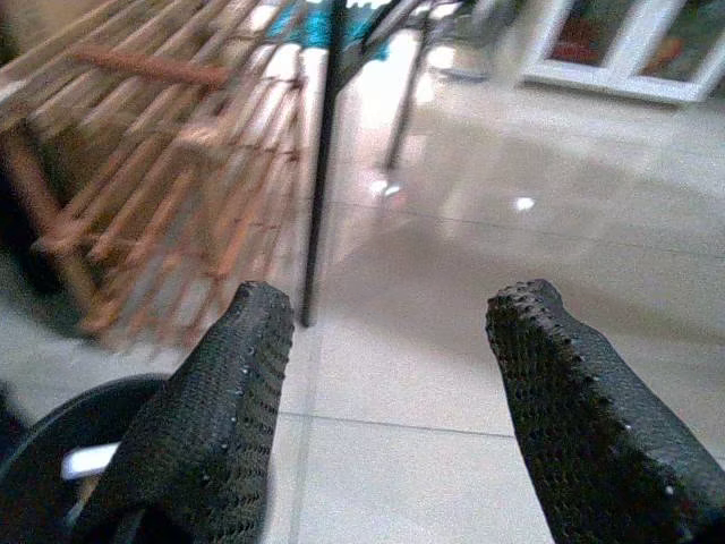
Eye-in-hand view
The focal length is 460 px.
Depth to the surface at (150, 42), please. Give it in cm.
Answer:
57.4 centimeters
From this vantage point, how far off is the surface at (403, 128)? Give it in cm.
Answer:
116.9 centimeters
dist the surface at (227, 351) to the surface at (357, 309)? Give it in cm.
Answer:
83.5 centimeters
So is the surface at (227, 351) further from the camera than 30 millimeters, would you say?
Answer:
Yes
